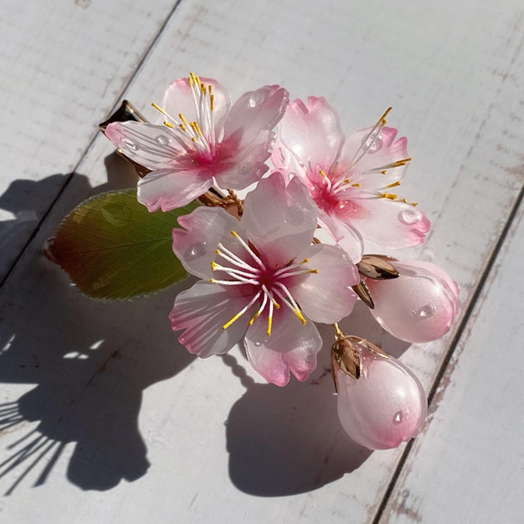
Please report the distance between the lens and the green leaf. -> about 6.8 inches
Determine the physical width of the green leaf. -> about 0.7 inches
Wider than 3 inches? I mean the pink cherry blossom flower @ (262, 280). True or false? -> false
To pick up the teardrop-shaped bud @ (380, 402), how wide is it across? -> about 0.6 inches
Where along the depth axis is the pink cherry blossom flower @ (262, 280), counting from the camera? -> about 6.2 inches
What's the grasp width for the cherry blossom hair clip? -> about 2.6 inches
